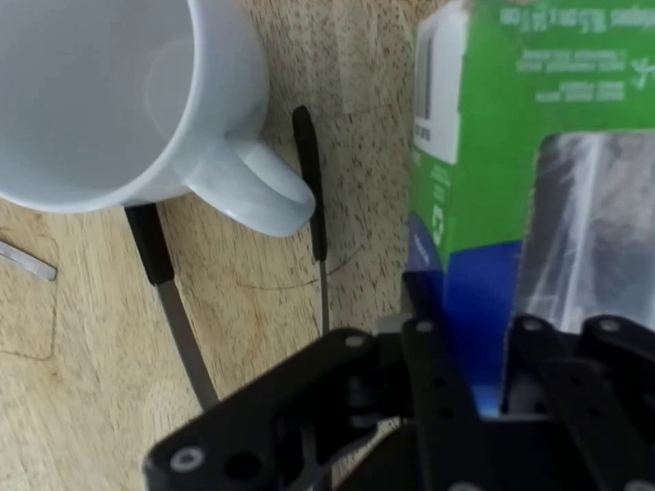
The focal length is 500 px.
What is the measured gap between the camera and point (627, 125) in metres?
0.11

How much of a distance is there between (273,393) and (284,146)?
0.16 metres

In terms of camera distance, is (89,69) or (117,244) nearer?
(89,69)

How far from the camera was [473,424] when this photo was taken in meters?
0.09

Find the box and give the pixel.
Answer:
[482,301]

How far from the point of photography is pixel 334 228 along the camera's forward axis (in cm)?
24.4

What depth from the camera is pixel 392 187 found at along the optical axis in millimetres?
235

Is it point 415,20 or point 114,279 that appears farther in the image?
point 114,279

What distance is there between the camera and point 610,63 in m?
0.10

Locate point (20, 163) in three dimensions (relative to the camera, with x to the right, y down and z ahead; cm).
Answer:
(-9.7, -2.6, 16.1)

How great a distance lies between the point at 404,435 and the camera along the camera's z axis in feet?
0.30

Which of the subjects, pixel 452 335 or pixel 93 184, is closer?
pixel 452 335

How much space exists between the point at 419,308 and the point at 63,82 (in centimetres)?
15.8

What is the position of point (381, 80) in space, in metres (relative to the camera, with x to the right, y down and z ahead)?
(0.025, -0.076, 0.229)

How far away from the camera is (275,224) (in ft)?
0.57

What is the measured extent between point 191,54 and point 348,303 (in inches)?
5.44

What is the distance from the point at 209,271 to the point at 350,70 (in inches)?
4.75

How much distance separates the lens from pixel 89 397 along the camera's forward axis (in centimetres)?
28.3

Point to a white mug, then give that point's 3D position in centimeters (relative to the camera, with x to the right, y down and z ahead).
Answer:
[74,102], at (-9.8, -5.5, 19.7)
